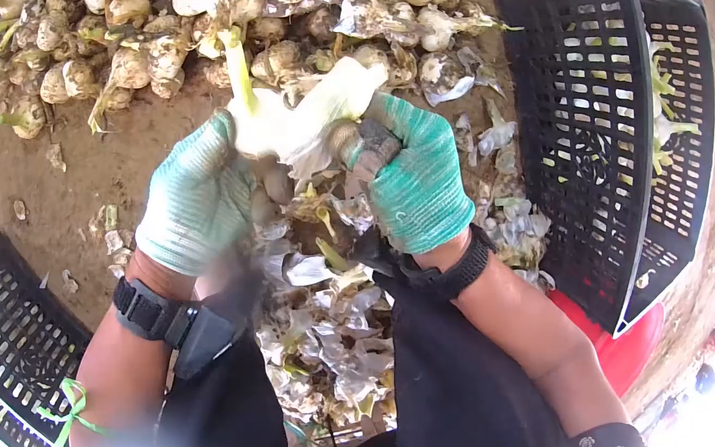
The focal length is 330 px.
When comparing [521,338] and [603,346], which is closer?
[521,338]

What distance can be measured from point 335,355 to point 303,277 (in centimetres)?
11.0

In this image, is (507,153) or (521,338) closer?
(521,338)

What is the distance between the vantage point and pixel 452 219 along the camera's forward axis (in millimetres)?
182

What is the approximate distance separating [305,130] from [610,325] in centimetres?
43.6

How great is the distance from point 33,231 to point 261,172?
1.486ft

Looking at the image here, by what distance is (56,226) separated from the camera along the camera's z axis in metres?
0.335

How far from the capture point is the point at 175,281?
202mm

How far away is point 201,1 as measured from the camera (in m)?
0.210

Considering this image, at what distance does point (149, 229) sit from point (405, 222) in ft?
0.525

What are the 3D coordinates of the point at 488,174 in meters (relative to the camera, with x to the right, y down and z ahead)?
(0.188, -0.068, 0.448)

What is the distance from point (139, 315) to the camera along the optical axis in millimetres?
180

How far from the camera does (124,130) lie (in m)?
0.323

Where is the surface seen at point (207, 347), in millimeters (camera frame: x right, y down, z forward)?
(-105, 89, 207)

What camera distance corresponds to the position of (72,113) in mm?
293

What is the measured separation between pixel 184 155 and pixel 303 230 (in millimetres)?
251

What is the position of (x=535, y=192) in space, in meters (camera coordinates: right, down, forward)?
(0.272, -0.045, 0.452)

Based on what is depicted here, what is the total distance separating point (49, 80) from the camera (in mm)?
222

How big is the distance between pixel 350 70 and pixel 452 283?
0.141 m

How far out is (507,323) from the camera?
0.214 metres
